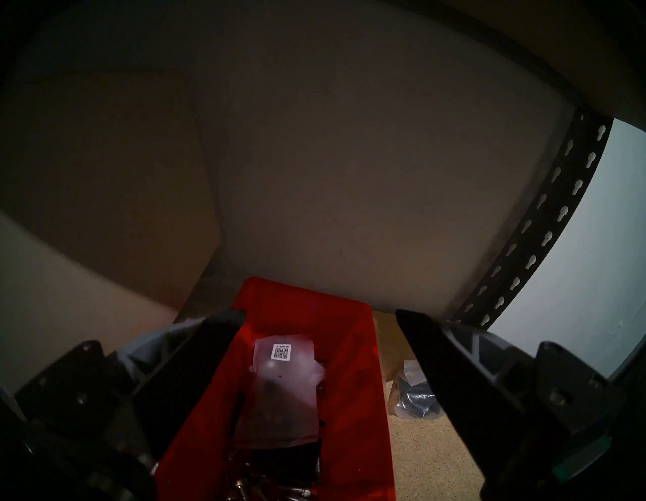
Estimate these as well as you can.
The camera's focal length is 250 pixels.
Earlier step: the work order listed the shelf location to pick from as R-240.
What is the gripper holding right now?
The gripper isn't holding anything; its jaws are open and apart.

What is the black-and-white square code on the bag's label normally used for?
Being scanned to identify the item

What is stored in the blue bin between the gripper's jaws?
The bin there is red, not blue, and it holds a translucent bag and some small metallic items.

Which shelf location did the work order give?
R-240

The flat packet @ (283, 385) — depth? Report lengths in cm.
around 16.1 cm

